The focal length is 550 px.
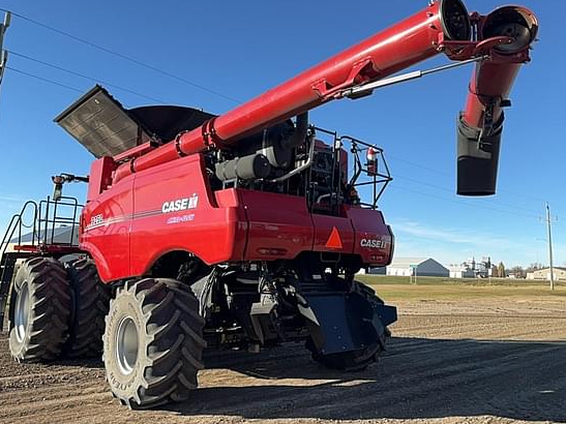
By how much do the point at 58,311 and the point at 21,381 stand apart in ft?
4.14

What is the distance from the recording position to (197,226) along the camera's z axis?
5.80 metres

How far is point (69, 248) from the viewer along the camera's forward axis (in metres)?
9.41

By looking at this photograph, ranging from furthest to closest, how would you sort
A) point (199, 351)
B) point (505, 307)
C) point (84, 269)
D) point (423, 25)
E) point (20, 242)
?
point (505, 307)
point (20, 242)
point (84, 269)
point (199, 351)
point (423, 25)

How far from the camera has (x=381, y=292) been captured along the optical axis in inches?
1586

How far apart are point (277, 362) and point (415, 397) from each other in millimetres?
2502

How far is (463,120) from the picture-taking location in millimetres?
5430

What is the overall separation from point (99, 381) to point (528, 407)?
4.94 metres

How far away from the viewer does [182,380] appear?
5.32 meters

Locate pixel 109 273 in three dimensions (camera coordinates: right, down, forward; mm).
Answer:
(-2328, 824, 7315)

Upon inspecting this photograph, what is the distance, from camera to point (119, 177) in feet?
26.4

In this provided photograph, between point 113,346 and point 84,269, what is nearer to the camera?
point 113,346

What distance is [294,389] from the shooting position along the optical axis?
6361 millimetres

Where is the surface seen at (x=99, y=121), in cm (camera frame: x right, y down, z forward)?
(-285, -141, 848)

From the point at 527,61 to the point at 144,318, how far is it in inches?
161

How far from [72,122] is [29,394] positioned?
4.69 metres

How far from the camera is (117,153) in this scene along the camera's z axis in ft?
28.8

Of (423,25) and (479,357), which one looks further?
(479,357)

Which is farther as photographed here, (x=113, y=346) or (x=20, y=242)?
(x=20, y=242)

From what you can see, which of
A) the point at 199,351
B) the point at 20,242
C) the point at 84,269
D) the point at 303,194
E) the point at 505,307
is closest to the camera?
the point at 199,351

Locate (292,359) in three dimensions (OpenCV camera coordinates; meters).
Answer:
(0.14, 2.24, 8.35)

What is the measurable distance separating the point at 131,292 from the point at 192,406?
4.40 ft

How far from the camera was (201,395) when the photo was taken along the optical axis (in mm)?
6045
